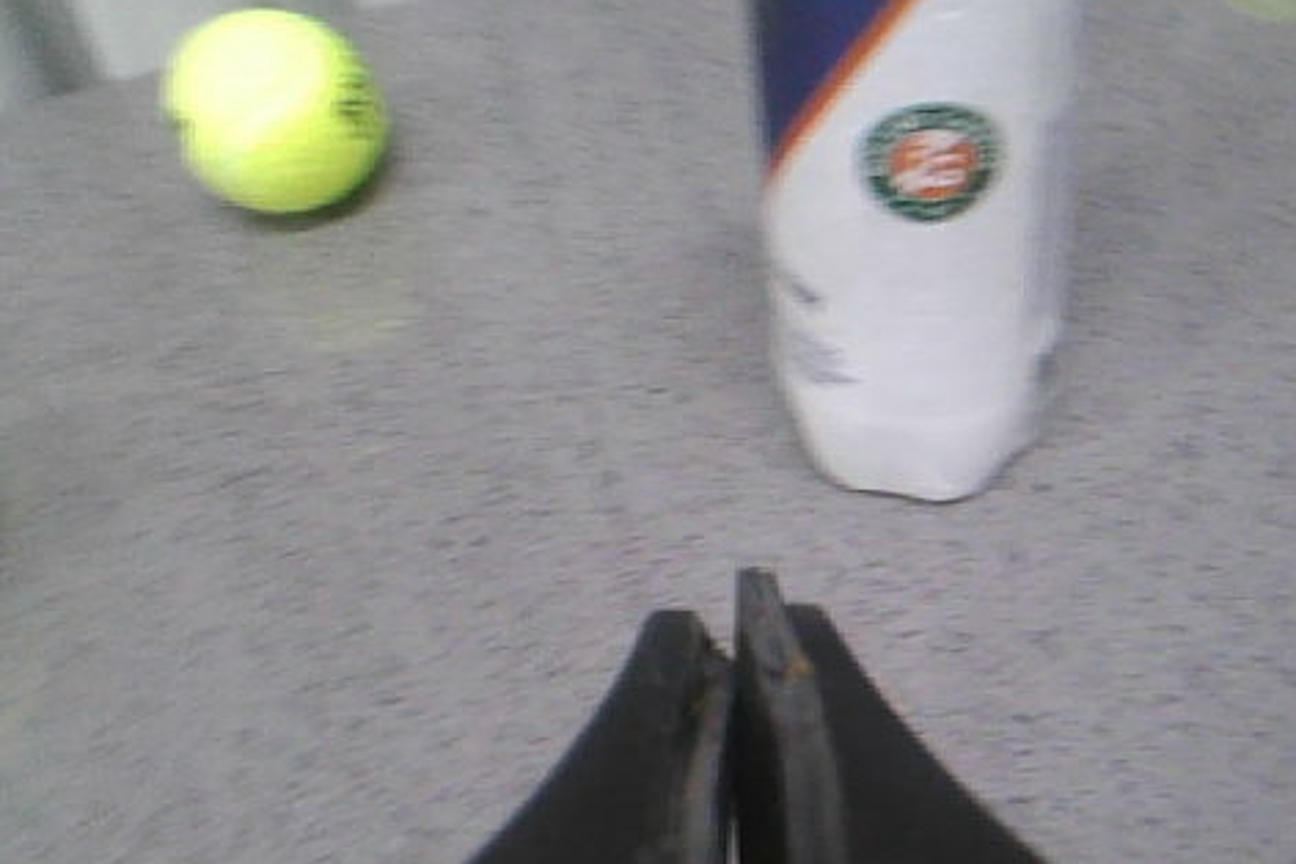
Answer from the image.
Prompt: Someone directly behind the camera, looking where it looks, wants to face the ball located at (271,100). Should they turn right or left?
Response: left

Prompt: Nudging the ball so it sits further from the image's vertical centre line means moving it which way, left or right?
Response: left

